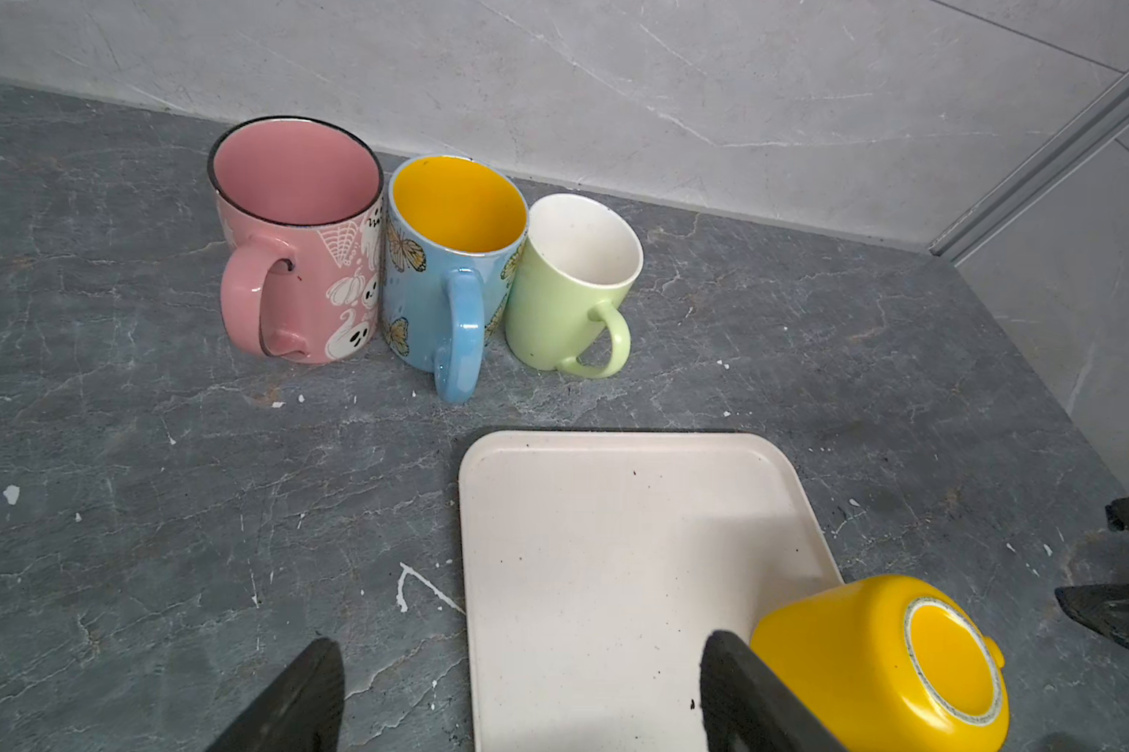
Does the yellow mug at (878, 651) lie within pixel columns 0 to width / 2?
No
Camera's view: is rightward or leftward the way to push the pale green mug at (576, 315) so it ends up touching the yellow mug at (878, 651)?
Rightward
